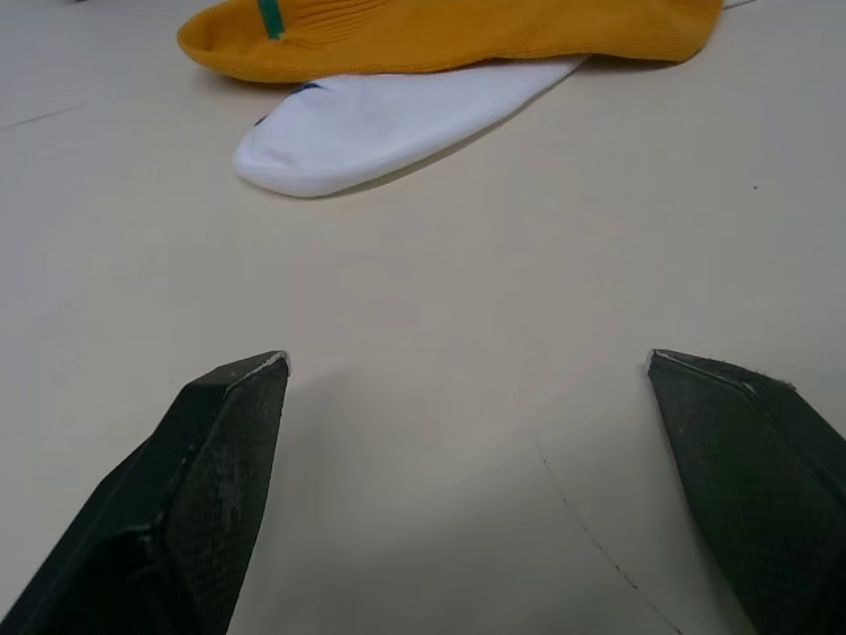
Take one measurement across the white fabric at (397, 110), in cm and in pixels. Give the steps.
Actual span ≈ 11.9 cm
Edges: (234, 168), (545, 59)
Apparent span = √((545 - 234)² + (168 - 59)²) = 330 px
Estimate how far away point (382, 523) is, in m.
0.094
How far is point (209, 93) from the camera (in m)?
0.231
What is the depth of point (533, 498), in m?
0.093
